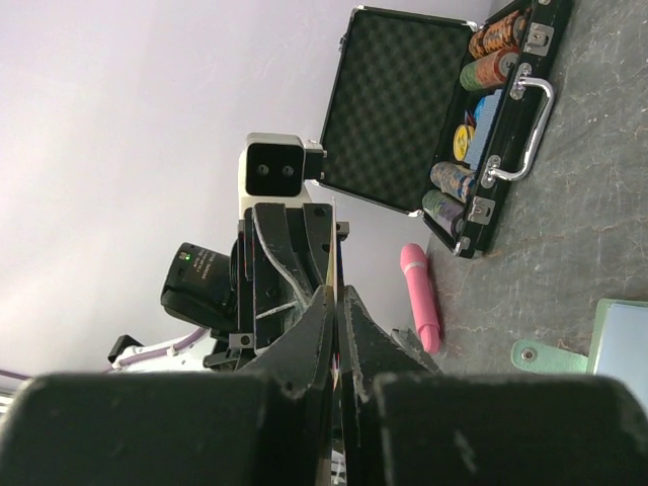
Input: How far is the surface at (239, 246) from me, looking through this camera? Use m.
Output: 0.306 m.
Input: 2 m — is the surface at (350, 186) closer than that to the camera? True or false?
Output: True.
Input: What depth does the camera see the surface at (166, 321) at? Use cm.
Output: 84.5 cm.
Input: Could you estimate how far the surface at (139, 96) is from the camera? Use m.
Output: 0.793 m.
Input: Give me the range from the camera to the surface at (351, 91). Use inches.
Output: 28.8 in.
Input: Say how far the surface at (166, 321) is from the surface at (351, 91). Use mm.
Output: 545 mm.
